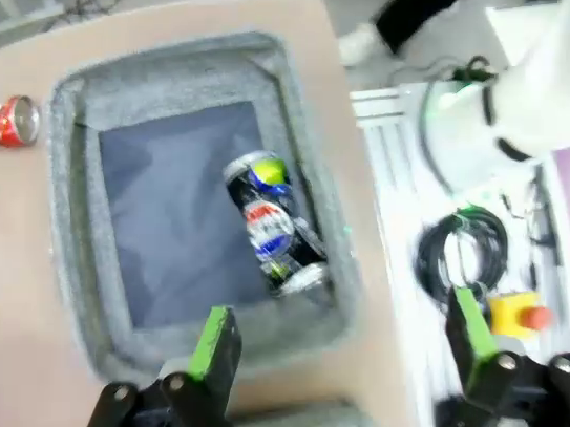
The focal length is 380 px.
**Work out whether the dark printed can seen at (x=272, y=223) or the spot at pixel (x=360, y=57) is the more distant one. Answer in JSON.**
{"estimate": "spot at pixel (x=360, y=57)"}

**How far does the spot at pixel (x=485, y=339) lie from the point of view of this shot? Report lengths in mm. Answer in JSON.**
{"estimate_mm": 98}

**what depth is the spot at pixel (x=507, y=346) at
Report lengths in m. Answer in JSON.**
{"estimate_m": 0.093}

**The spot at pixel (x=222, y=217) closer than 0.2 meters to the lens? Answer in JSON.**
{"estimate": false}

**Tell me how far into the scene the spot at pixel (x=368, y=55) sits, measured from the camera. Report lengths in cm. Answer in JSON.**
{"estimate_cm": 133.6}

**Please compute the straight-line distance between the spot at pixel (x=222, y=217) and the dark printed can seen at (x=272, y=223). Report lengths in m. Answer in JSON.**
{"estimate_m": 0.062}

